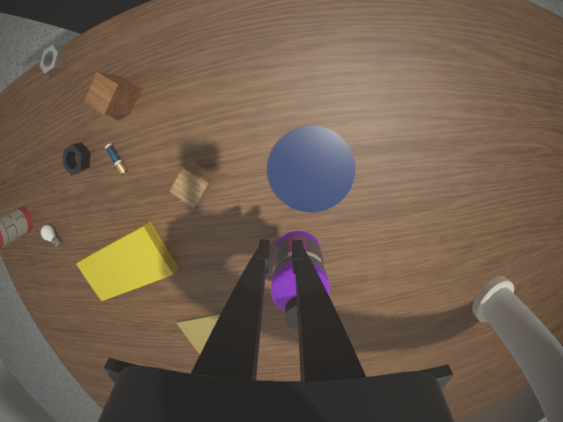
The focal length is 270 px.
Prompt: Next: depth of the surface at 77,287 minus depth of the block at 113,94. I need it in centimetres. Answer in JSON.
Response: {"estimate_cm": 15.2}

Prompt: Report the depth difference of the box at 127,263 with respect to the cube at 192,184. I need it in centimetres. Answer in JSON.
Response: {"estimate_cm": 5.2}

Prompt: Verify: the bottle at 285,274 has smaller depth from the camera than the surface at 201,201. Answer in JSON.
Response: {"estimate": true}

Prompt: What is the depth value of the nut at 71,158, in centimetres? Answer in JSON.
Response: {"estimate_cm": 29.1}

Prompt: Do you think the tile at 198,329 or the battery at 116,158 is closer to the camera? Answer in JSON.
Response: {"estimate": "battery"}

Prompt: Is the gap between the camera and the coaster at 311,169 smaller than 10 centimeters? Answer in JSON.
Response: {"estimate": false}

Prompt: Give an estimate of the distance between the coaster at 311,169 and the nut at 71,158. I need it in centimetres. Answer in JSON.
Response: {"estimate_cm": 33.1}

